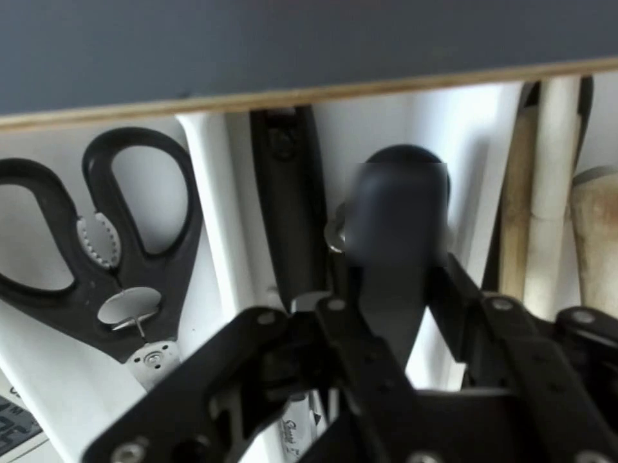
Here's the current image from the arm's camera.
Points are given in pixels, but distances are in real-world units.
Tell me the distance between the spot at pixel (248, 191) and the spot at pixel (456, 169). Reply in plain English.
Answer: They're about 8.2 cm apart.
Tell me the distance between the spot at pixel (426, 299) and the spot at pixel (228, 404). Reply in plain English.
Answer: They're about 8.7 cm apart.
Tell me the distance between the spot at pixel (26, 382) and the spot at pixel (39, 312). Reply in plain English.
Answer: They're about 3.3 cm apart.
Camera-to-spot at pixel (248, 191) range? Reply in plain English.
Answer: 19.4 cm, roughly.
